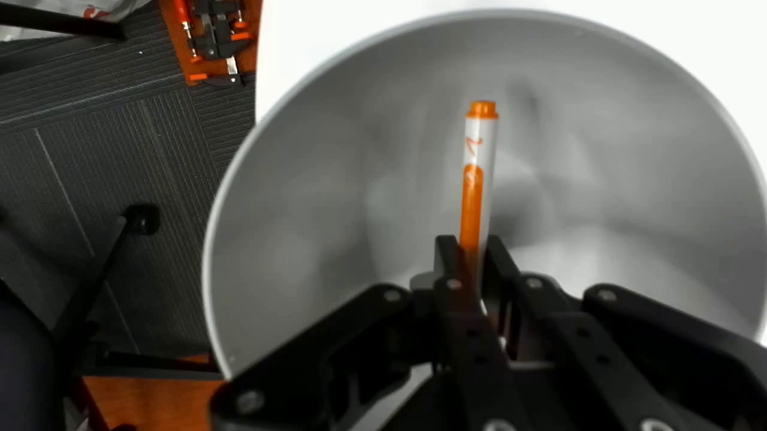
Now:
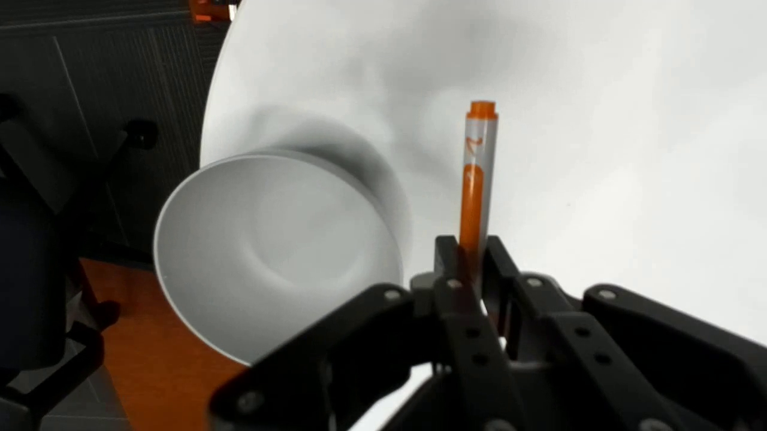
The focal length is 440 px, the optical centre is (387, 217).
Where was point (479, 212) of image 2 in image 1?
moved
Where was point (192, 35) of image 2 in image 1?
[188, 98]
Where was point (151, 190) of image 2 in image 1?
[159, 282]
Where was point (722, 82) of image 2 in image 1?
out of view
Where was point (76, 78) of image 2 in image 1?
[63, 170]
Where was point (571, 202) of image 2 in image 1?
out of view
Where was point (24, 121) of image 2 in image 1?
[8, 229]
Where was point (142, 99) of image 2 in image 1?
[139, 179]
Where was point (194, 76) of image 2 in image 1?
[195, 144]
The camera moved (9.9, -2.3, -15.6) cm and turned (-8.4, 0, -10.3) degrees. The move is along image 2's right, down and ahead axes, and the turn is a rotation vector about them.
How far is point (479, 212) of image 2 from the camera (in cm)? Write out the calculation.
Same point in image 1: it moved, so can't triangulate
Estimated depth ≈ 15.4 cm
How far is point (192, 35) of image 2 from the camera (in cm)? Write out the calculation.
Same point in image 1: (188, 98)
Lens distortion: small
Corrected for the turn = (188, 98) rotated by (8.4, 0, 10.3) degrees = (208, -11)
Parallax in y = -11 − 35 = -46 px
Pixels from centre = -11 − 217 = -228 px
Depth = (focal length × move down − pixels from centre × move ahead) / parallax = (440 × (-2.3) − (-228) × (-15.6)) / (-46) = (-1012 − 3556.8) / (-46) = -4568.8 / (-46) = 99.3 cm
